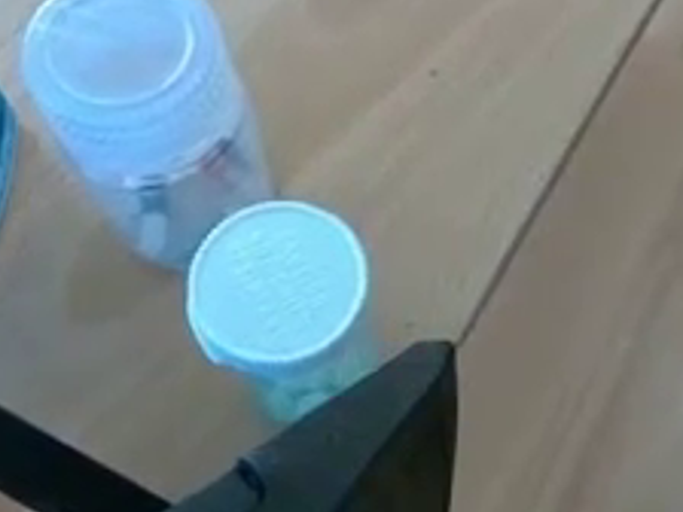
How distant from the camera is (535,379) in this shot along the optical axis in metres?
0.353

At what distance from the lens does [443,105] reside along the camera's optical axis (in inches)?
9.16

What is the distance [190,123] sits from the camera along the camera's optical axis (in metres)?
0.177

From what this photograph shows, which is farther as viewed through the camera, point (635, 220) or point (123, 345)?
point (635, 220)

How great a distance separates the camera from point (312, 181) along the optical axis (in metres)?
0.228

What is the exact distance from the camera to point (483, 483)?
0.340 metres

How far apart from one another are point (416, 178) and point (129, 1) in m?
0.075

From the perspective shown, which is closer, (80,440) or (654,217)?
(80,440)

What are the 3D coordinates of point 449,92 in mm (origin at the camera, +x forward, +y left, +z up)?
(234, -26, 39)

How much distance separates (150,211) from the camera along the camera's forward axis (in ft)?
0.651

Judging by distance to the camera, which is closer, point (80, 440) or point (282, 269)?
point (282, 269)

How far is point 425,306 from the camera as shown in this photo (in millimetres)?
213

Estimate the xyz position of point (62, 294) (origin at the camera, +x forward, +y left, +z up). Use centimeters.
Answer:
(22.3, 5.5, -0.8)

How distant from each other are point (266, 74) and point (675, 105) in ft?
0.715

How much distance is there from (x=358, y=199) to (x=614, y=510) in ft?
0.562

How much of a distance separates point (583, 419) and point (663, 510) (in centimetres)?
4.2

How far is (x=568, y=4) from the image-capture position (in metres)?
0.240

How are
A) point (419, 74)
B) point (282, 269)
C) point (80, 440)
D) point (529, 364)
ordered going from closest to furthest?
point (282, 269)
point (80, 440)
point (419, 74)
point (529, 364)

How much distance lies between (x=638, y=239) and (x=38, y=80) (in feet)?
0.842

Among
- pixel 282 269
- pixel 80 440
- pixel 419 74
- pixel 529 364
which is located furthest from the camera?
pixel 529 364

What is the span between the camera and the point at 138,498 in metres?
0.172

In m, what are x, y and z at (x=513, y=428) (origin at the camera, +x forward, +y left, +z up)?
(0.347, -0.061, -0.061)

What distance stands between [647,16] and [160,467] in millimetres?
153
